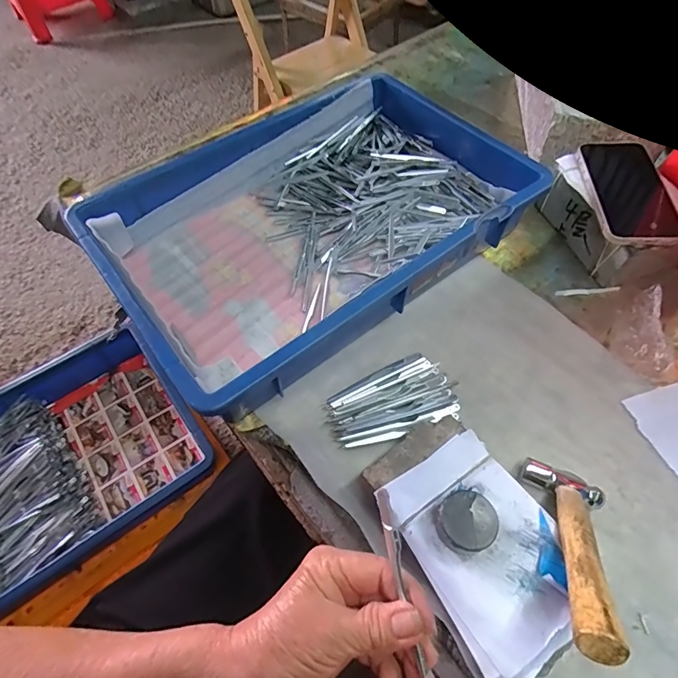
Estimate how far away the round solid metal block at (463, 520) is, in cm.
30.1
